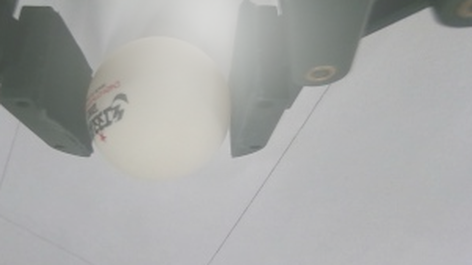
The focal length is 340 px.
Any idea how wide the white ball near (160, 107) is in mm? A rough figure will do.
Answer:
My estimate is 34 millimeters.
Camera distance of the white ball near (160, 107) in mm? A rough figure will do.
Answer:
The white ball near (160, 107) sits about 71 millimeters away.
